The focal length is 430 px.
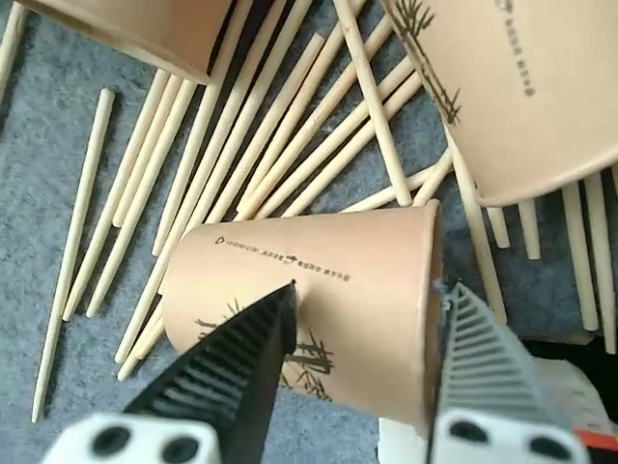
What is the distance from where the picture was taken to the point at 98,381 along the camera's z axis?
0.772 feet

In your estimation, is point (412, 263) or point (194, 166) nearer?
point (412, 263)

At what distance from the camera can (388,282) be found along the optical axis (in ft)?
0.399

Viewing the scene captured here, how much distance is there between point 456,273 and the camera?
18.8cm

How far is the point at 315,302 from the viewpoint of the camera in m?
0.133

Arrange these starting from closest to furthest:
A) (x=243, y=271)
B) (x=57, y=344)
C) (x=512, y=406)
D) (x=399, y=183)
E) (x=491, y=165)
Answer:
1. (x=512, y=406)
2. (x=491, y=165)
3. (x=243, y=271)
4. (x=399, y=183)
5. (x=57, y=344)

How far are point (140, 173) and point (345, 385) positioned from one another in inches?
4.99

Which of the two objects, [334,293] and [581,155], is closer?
[581,155]

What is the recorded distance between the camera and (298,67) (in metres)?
0.171

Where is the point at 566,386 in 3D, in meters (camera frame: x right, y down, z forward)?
(0.106, 0.064, 0.180)

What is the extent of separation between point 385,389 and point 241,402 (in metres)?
0.054

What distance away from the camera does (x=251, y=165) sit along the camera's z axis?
0.185 metres

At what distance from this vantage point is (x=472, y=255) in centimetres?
18.5

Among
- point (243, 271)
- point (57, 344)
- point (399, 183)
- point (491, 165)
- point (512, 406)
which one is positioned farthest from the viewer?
point (57, 344)

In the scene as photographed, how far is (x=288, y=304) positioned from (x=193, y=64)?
78mm

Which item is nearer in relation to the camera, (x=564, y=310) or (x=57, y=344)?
(x=564, y=310)

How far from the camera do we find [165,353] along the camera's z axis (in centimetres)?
22.3

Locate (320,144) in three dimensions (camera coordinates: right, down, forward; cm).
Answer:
(0.5, -3.6, 18.1)

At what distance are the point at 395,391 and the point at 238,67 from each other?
0.442ft

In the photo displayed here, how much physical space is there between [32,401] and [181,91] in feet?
0.650

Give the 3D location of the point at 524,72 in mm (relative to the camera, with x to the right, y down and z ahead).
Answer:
(48, -35, 97)

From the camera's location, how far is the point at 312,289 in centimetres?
13.4

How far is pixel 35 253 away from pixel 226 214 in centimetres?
10.3
